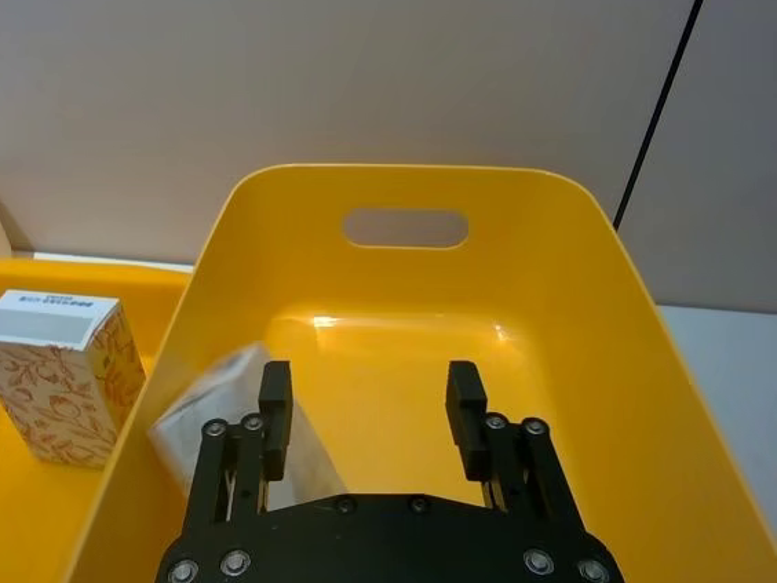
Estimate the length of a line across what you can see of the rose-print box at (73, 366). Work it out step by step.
Real span: about 7.7 cm
Endpoints: (4, 408), (129, 333)
Apparent span = sqrt((129 - 4)^2 + (408 - 333)^2) = 146 px
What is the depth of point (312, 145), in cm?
35.7
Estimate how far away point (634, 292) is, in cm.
24.4
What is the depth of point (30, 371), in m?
0.256
